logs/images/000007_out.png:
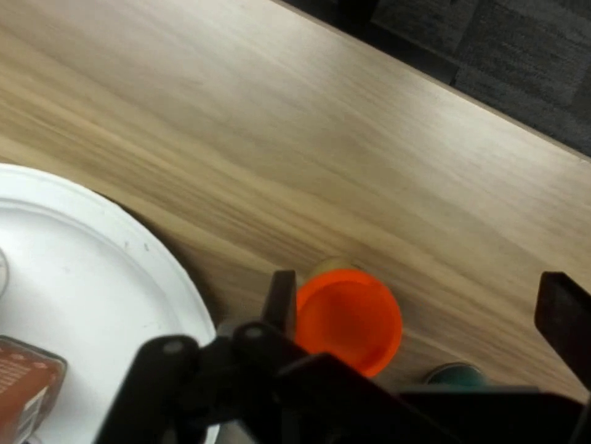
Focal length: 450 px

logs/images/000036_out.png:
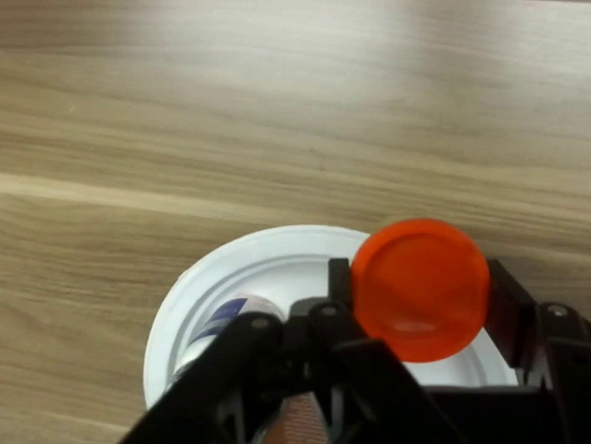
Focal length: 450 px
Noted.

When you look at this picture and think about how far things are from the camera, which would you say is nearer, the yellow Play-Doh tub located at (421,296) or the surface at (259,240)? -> The yellow Play-Doh tub located at (421,296).
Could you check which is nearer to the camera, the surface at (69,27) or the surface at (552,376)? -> The surface at (552,376).
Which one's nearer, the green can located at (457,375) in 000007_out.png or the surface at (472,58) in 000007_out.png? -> The green can located at (457,375) in 000007_out.png.
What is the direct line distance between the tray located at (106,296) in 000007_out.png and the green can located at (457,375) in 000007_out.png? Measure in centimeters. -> Approximately 19.5 cm.
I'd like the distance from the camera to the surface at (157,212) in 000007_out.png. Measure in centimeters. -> Approximately 24.6 cm.
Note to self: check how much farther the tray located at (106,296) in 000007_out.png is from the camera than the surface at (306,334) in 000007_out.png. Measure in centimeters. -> Approximately 5.6 cm.
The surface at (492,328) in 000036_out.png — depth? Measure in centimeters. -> Approximately 14.7 cm.
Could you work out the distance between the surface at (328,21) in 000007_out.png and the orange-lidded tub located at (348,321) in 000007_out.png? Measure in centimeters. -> Approximately 119.7 cm.
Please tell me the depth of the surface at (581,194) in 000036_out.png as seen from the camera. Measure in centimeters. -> Approximately 22.3 cm.
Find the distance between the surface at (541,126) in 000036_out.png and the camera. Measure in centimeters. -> Approximately 22.2 cm.
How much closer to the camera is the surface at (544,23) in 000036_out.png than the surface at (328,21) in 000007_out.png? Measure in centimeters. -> 102.2 cm.
